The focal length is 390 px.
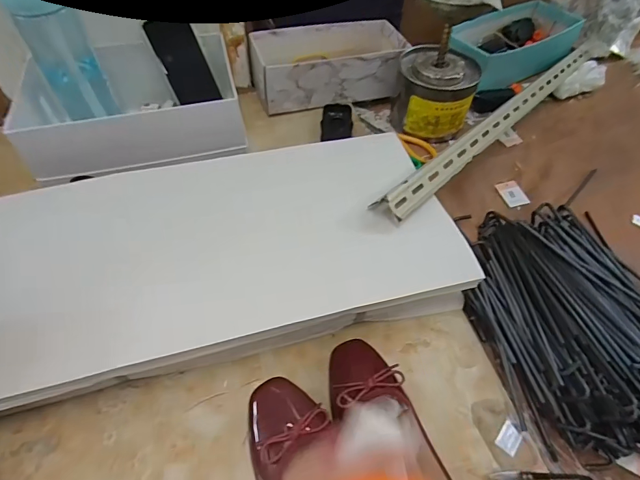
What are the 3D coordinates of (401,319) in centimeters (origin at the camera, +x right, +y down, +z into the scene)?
(9.9, 9.7, 47.6)

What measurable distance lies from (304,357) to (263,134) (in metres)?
0.392

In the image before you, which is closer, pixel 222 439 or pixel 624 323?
pixel 222 439

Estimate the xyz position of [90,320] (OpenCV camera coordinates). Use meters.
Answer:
(-0.257, 0.091, 0.439)

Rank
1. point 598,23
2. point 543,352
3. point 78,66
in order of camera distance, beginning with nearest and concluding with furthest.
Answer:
1. point 543,352
2. point 78,66
3. point 598,23

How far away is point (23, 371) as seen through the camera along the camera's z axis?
395mm

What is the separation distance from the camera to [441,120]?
0.645 meters

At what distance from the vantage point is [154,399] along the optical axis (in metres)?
0.417

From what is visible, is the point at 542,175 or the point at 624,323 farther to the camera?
the point at 542,175

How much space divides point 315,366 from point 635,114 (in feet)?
2.573

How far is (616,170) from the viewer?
0.670 meters

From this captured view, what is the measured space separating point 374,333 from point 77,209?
38.1 centimetres

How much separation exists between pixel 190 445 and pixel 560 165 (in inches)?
27.77

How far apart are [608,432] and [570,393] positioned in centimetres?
4.4

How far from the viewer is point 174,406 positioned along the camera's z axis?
1.357ft

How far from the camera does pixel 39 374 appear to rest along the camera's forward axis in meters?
0.400

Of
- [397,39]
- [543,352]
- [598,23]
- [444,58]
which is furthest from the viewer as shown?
[598,23]

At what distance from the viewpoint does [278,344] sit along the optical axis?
45.8 cm

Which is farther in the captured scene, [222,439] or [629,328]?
[629,328]

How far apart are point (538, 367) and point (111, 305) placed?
0.486 m

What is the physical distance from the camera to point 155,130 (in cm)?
67.0

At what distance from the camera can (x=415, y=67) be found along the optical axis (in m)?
0.655

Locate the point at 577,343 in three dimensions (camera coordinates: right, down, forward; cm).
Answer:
(28.5, 11.4, 43.3)
